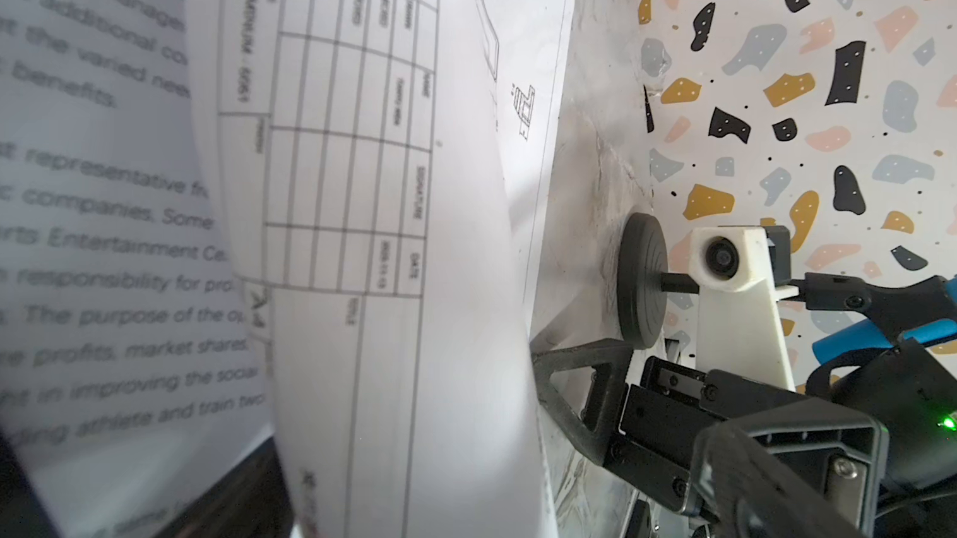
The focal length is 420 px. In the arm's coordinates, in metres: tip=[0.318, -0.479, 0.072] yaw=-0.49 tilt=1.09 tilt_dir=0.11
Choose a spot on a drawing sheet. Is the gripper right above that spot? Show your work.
Drawing sheet: at (351, 128)
Going straight down, the gripper lands at: (338, 410)
Gap right in the picture ≈ -0.026 m (measured in the arm's xy plane; from this camera angle, the point appears right of the landing spot)
Gap up in the picture ≈ 0.068 m
Picture right, in the arm's axes = (cos(yaw), sin(yaw)) = (cos(-0.49), sin(-0.49)) = (0.882, -0.471)
Picture up, in the arm's axes = (-sin(yaw), cos(yaw)) = (0.471, 0.882)
Move = gap right · picture right + gap up · picture up = -0.026 · (0.882, -0.471) + 0.068 · (0.471, 0.882) = (0.009, 0.072) m
Target = tip + move = (0.318, -0.479) + (0.009, 0.072) = (0.327, -0.407) m
Length of the move = √(0.009² + 0.072²) = 0.073 m
Lined up (within 0.02 m)? 0.073 ≥ 0.02, so no
